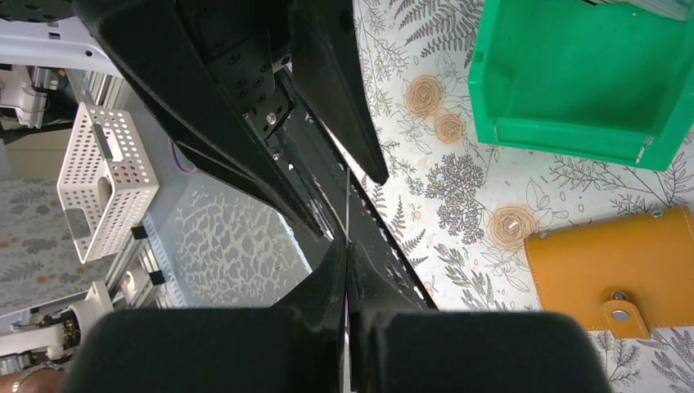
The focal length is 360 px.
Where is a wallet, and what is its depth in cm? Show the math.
Pixel: (610, 266)
Endpoints: (606, 221), (629, 337)
Apparent size = √((629 - 606)² + (337 - 221)²) = 118 px
Actual size ≈ 8.4 cm
Depth = focal length × actual size / apparent size = 360 × 8.4 / 118 = 25.6 cm
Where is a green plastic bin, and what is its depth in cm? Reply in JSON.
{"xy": [582, 71], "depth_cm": 26.2}
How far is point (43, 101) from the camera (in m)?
1.13
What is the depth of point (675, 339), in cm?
24.9
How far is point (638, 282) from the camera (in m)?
0.24
